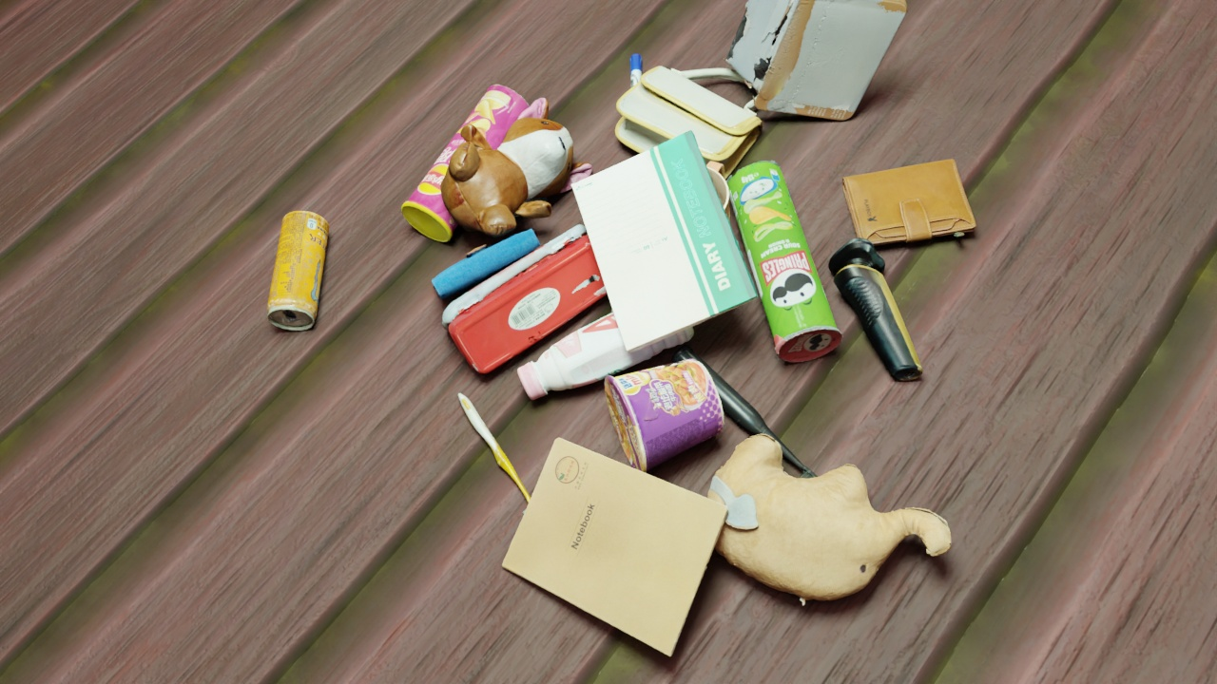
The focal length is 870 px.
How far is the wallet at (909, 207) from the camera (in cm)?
101.7
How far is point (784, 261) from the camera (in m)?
0.952
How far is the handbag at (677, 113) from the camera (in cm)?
110.6
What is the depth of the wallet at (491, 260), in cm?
103.4
